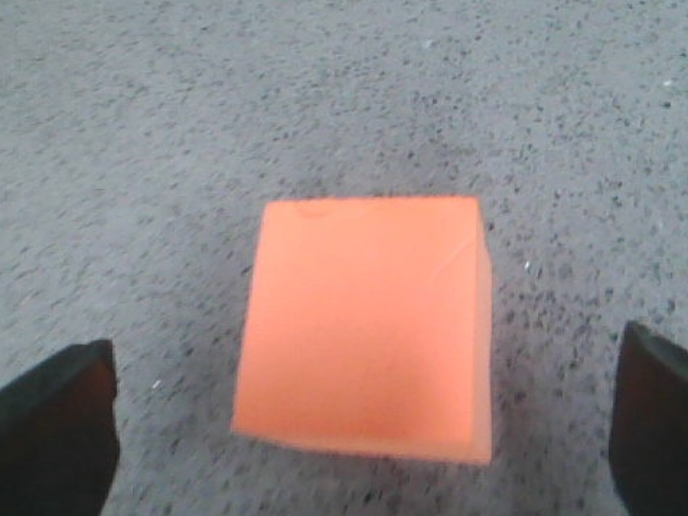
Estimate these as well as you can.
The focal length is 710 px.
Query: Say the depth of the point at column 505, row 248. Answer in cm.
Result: 23.7
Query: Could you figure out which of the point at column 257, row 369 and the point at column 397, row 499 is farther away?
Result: point at column 397, row 499
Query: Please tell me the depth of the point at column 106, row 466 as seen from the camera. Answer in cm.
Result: 9.2
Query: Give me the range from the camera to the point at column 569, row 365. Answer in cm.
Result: 22.0
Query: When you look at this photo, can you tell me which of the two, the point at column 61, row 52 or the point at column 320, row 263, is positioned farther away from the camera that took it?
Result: point at column 61, row 52
